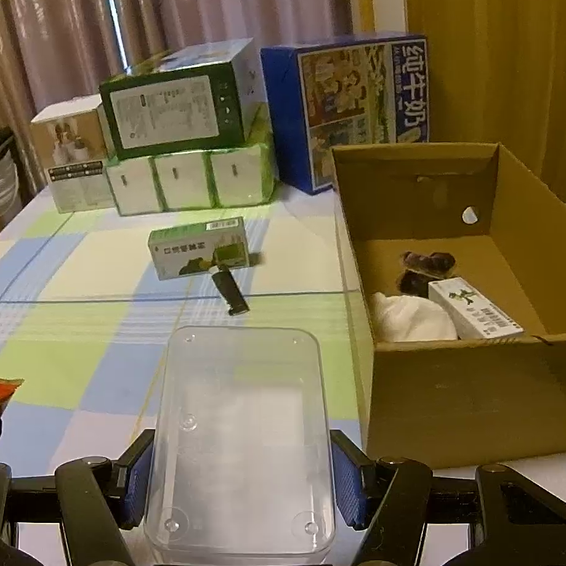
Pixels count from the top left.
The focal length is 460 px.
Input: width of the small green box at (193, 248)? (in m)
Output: 0.061
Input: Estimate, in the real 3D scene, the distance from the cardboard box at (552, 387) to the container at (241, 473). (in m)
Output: 0.244
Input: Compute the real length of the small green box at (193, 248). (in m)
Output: 0.116
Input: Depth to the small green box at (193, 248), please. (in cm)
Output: 54.8
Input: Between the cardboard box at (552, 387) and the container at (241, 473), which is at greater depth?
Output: cardboard box
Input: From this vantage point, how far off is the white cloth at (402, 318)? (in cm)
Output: 38.5
